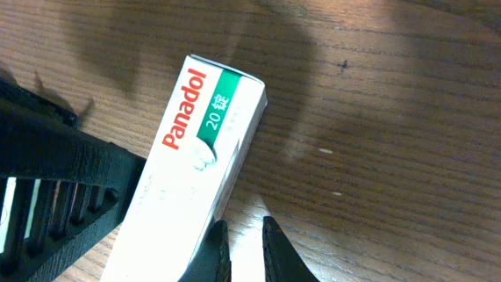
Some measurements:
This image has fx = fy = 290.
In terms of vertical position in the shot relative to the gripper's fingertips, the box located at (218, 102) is further up.
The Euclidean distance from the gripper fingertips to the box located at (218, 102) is 0.049 m.
